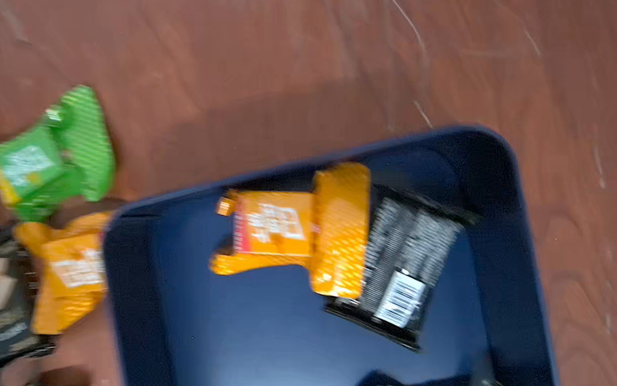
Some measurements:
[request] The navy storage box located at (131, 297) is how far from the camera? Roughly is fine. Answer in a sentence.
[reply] The photo places the navy storage box located at (131, 297) at a depth of 7 in.
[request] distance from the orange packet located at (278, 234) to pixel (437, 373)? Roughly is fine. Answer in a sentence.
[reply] The actual distance between the orange packet located at (278, 234) and pixel (437, 373) is close to 5 in.
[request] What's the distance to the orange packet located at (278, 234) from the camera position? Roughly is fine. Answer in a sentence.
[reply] The photo places the orange packet located at (278, 234) at a depth of 7 in.
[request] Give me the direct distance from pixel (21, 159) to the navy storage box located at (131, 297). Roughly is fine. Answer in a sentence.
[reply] The direct distance between pixel (21, 159) and the navy storage box located at (131, 297) works out to 4 in.
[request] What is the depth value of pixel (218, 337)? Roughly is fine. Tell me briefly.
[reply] From the lens, pixel (218, 337) is about 8 in away.
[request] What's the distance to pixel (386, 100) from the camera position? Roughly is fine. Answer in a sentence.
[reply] The estimated depth of pixel (386, 100) from the camera is 8 in.
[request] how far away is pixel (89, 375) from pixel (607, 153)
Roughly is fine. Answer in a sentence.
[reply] In the real scene, pixel (607, 153) and pixel (89, 375) are separated by 13 in, point to point.
